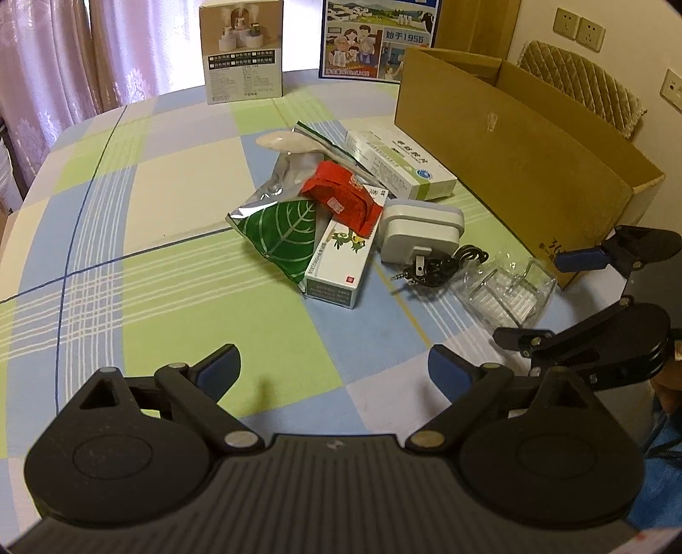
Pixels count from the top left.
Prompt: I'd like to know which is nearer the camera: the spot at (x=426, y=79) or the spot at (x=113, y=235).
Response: Looks like the spot at (x=113, y=235).

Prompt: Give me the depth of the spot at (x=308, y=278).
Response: Close to 8.5 inches.

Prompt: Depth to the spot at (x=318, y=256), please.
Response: The camera is 8.9 inches from the spot at (x=318, y=256).

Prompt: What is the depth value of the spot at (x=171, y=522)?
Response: The depth is 1.4 inches.

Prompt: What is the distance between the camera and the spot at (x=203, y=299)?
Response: Roughly 8.7 inches from the viewpoint.

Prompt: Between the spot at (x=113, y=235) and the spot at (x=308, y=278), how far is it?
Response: 8.1 inches

